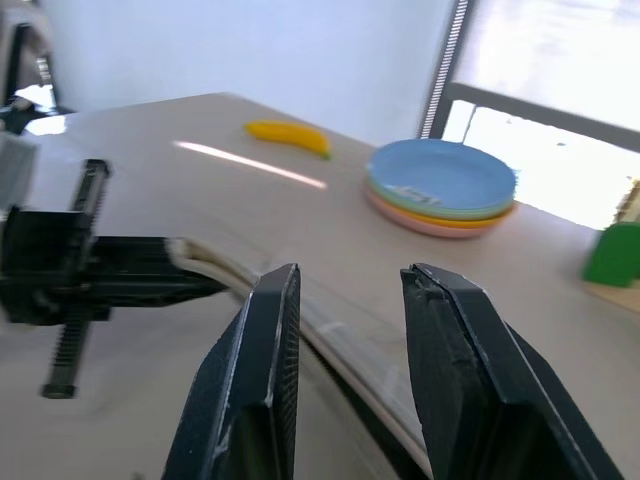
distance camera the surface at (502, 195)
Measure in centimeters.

Roughly 47.9 centimetres.

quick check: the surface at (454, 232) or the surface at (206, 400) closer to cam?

The surface at (206, 400) is nearer the lens.

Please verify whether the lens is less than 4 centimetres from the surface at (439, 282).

No

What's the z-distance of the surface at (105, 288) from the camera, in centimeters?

19.4 centimetres, roughly.

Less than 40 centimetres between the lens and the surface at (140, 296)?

Yes

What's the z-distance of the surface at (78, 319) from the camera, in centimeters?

19.3 centimetres or so.

